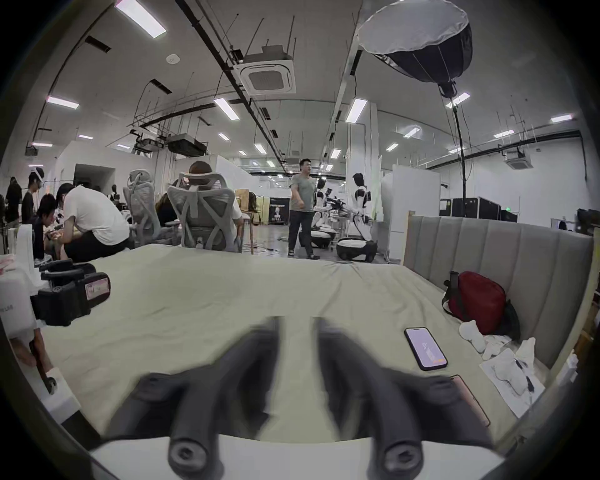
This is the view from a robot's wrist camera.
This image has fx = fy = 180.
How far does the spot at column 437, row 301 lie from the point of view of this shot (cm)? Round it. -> 55 cm.
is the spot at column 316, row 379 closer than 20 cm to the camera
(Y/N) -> N.
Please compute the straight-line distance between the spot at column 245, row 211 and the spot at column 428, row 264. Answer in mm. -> 1863 mm.
